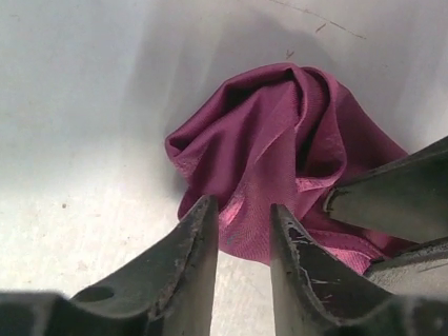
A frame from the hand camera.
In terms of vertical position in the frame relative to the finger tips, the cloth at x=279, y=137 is further up.
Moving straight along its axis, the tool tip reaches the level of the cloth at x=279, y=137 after 2.8 centimeters.
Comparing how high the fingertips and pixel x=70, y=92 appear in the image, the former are lower.
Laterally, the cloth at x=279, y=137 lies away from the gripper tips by 1.3 centimeters to the right.
